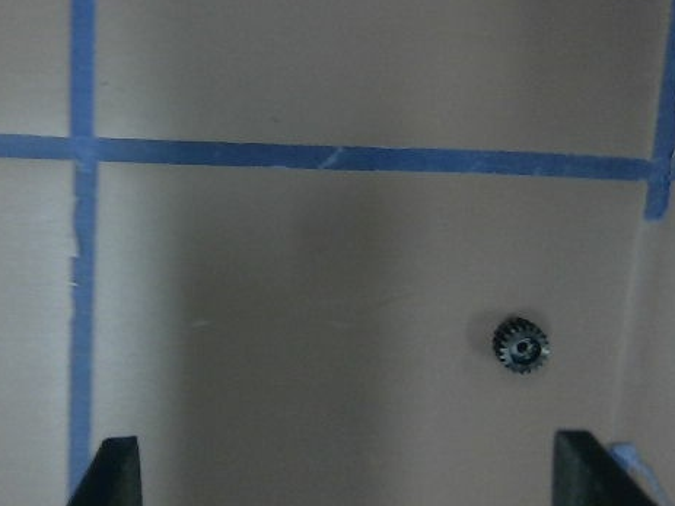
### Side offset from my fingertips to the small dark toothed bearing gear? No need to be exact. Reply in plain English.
9 cm right, approximately.

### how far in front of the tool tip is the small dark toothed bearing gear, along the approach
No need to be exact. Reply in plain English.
Approximately 13 cm.

